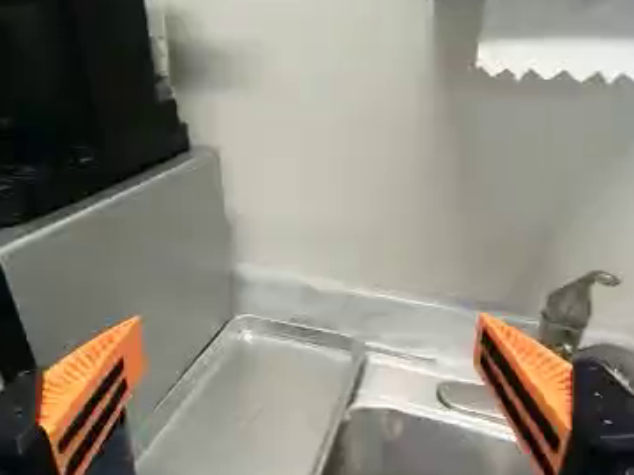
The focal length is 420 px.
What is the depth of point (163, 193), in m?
0.489
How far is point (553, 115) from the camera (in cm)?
49.3
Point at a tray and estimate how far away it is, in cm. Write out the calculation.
Position in the image: (244, 429)
Edge pixels: (175, 387), (329, 448)
Span in pixels = √((329 - 175)² + (448 - 387)²) = 166 px
Physical span ≈ 22.3 cm
Distance = focal length × physical span / span in pixels = 420 × 22.3 / 166 = 56.4 cm
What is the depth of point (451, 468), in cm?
55.1
